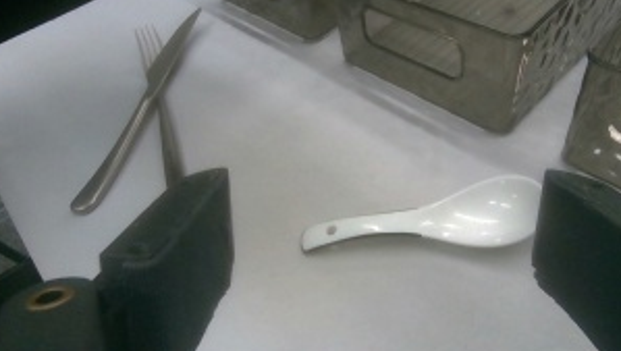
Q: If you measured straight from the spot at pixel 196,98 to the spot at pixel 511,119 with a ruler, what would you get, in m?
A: ~0.241m
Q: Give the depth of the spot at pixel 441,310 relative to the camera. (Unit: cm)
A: ~22.2cm
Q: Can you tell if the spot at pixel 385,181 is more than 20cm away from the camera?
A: Yes
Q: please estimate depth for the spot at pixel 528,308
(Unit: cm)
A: ~21.3cm
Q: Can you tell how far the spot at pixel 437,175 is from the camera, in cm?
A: ~27.5cm
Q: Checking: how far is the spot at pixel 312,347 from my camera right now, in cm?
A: ~22.5cm
